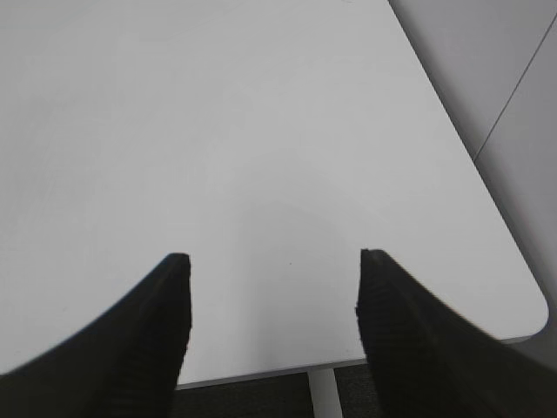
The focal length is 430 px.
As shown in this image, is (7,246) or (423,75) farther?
(423,75)

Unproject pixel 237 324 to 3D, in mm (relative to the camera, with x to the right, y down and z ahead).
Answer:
(-35, 105, 344)

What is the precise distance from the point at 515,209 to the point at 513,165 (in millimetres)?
44

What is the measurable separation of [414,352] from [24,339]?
1.146ft

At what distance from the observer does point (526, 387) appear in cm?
6.1

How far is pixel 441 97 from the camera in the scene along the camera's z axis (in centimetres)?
54.7

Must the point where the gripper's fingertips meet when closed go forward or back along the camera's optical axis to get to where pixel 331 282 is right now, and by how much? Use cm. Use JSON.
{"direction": "forward", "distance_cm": 24.5}

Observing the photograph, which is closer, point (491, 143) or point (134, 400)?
point (134, 400)

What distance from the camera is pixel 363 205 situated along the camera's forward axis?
1.367ft

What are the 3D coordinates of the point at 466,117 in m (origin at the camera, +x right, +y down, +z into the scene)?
(0.214, -0.087, 0.493)

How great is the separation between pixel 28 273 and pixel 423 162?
1.276 ft

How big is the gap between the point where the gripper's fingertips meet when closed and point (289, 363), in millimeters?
231

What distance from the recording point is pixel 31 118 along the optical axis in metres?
0.482

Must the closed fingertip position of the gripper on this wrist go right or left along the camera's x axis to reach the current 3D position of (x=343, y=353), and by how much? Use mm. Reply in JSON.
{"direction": "right", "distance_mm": 50}

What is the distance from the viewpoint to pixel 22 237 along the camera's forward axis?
0.389 m

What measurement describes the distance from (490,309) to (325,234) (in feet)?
0.490

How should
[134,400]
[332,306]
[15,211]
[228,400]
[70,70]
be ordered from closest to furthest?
1. [134,400]
2. [332,306]
3. [15,211]
4. [70,70]
5. [228,400]

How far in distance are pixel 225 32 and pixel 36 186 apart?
0.320m

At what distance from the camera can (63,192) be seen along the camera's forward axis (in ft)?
1.381

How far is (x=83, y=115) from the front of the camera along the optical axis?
1.598 feet

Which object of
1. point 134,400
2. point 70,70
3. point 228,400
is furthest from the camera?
point 228,400

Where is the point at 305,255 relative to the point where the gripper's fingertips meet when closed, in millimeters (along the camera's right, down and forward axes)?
(23, 30, 261)

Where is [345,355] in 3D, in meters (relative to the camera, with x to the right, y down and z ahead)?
(0.050, 0.125, 0.331)

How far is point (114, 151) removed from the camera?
45.6cm

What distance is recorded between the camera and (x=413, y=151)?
0.461 metres

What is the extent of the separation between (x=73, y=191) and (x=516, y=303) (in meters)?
0.415

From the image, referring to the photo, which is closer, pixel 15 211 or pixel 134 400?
pixel 134 400
